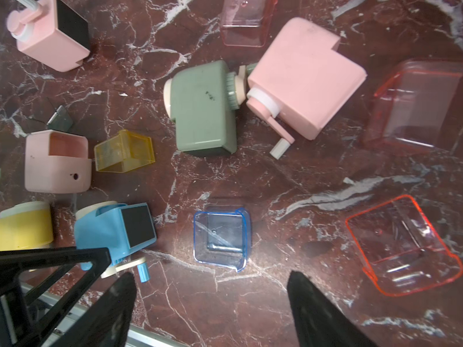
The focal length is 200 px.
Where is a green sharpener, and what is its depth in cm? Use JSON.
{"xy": [202, 107], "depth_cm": 18.2}
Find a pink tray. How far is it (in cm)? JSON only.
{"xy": [412, 104], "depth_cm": 13.7}
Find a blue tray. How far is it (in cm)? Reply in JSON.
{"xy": [220, 237], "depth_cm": 22.9}
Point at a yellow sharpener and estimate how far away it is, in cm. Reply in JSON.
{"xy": [19, 231], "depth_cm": 28.2}
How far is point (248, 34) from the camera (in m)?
0.22
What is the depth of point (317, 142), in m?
0.20
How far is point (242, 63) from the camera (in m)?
0.23
